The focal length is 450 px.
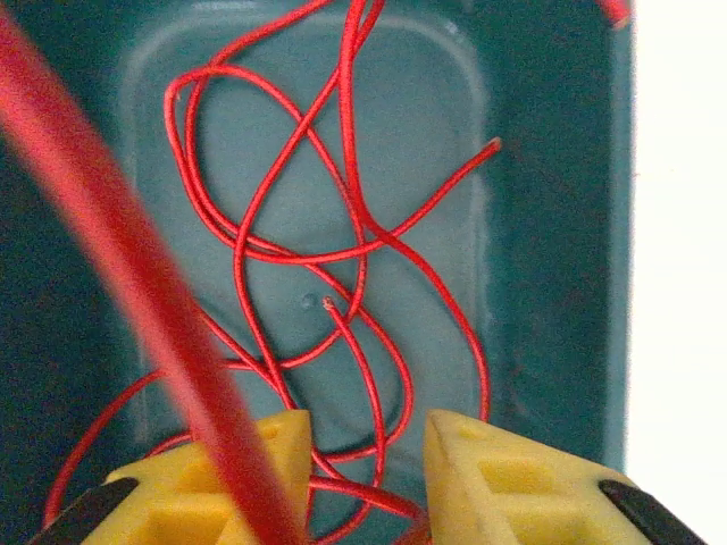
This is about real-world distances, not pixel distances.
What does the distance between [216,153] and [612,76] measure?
12.6 centimetres

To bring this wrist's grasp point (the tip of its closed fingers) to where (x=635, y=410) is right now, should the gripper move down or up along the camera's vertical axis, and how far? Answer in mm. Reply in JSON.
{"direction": "down", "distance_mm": 23}

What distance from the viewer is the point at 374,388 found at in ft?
0.531

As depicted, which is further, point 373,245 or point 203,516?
point 373,245

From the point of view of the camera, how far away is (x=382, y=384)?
171mm

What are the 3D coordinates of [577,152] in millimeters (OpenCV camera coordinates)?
(59, -33, 120)

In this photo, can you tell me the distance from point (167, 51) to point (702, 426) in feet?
0.838

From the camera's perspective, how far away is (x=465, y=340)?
0.171 m

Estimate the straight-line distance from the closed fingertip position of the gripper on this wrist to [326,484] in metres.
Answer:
0.077

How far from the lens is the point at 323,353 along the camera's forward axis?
16.9cm

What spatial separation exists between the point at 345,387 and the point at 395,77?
0.383 ft

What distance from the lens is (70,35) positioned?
13.5 cm

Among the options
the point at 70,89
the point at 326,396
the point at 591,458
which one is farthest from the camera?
the point at 326,396

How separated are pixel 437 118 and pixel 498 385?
0.102 metres

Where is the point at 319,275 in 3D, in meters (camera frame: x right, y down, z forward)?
(-0.015, 0.001, 0.164)

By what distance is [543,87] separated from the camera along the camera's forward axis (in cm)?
13.3

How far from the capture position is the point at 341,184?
0.163 m

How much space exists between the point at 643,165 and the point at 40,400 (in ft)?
0.733

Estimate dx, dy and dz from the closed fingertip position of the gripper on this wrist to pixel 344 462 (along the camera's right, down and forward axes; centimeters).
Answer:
(-0.8, 4.0, 7.8)

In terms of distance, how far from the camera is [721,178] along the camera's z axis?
0.581 ft

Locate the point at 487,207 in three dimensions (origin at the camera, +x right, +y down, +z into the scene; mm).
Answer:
(47, -24, 165)

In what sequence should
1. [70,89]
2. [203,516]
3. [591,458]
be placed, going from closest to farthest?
[203,516] < [591,458] < [70,89]

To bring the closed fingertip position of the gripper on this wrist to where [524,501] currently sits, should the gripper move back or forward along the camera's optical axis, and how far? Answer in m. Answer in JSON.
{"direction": "back", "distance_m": 0.034}

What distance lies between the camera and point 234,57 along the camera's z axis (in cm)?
15.9

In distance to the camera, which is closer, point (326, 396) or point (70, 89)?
point (70, 89)

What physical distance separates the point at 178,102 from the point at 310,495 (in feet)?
0.507

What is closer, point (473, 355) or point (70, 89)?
point (70, 89)
